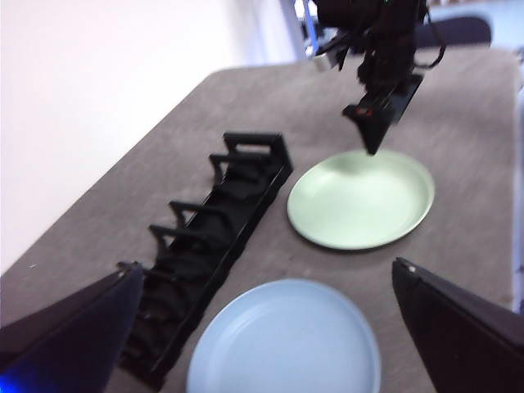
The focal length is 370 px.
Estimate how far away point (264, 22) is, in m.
1.369
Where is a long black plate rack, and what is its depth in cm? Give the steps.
Pixel: (199, 250)
Opposite edges: (120, 365), (260, 133)
Span in the image = √((260 - 120)² + (365 - 133)²) = 271 px
Real span ≈ 38.4 cm
Distance = focal length × real span / span in the image = 370 × 38.4 / 271 = 52.4 cm
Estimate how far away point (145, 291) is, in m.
0.509
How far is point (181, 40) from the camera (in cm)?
100.5
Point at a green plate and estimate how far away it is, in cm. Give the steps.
Pixel: (357, 201)
Opposite edges: (287, 202), (433, 198)
Span in the image = √((433 - 287)² + (202 - 198)²) = 146 px
Real span ≈ 20.1 cm
Distance = focal length × real span / span in the image = 370 × 20.1 / 146 = 50.9 cm
